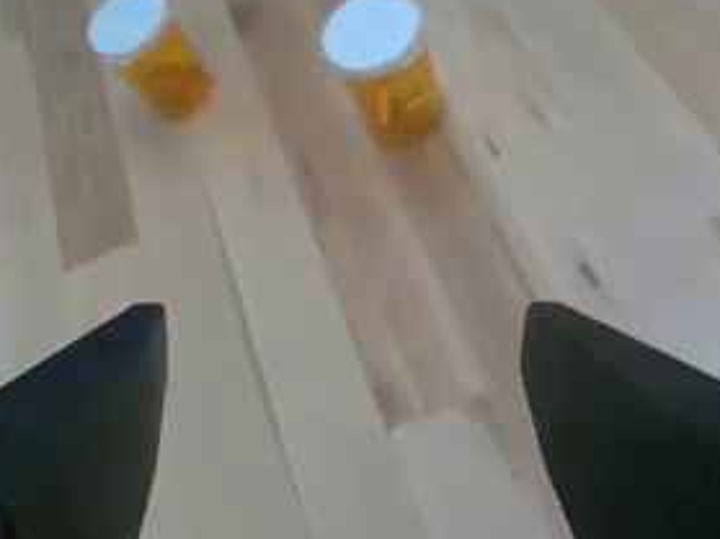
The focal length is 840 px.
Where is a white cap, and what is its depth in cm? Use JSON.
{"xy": [375, 27], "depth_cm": 36.8}
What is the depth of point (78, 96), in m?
0.517
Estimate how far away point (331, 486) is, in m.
0.341
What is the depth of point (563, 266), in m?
0.352
